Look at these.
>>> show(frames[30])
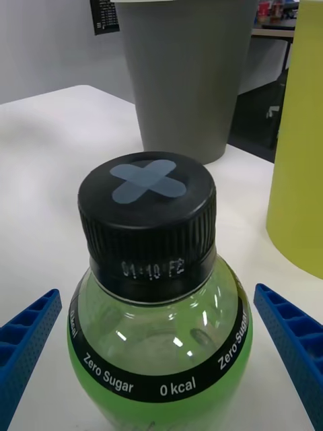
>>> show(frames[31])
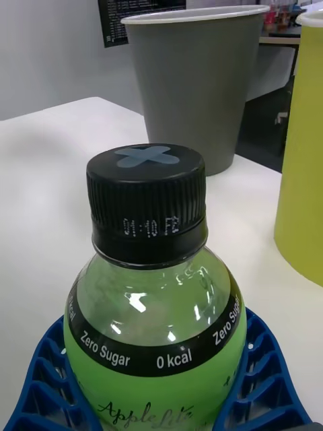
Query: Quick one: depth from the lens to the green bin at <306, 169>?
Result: ~9.2 inches
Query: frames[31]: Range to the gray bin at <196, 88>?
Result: ~13.9 inches
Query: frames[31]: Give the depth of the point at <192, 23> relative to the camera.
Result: ~11.8 inches
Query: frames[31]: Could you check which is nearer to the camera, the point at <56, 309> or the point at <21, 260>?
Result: the point at <56, 309>
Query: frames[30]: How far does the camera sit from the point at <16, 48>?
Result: ~54.8 inches
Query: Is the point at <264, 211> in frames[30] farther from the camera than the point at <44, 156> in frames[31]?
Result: nope
